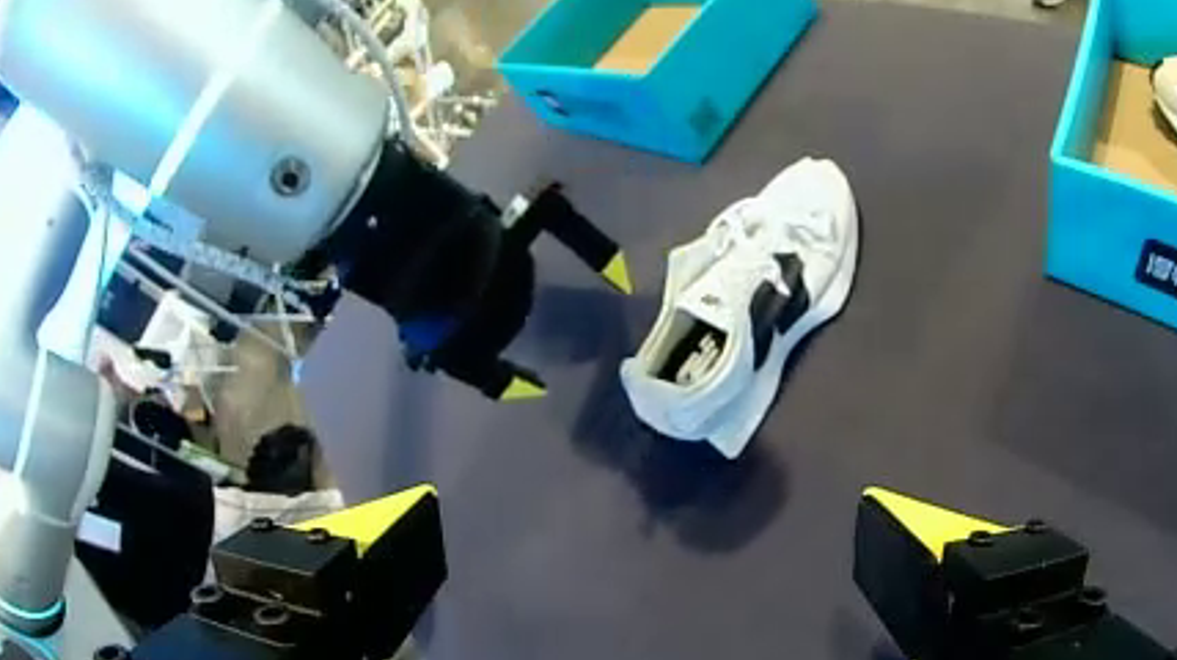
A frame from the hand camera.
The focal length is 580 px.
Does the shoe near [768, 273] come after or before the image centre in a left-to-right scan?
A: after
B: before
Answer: A
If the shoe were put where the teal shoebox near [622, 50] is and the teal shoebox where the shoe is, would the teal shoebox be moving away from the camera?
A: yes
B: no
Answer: B
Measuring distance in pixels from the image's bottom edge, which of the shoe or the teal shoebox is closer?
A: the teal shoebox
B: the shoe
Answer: B
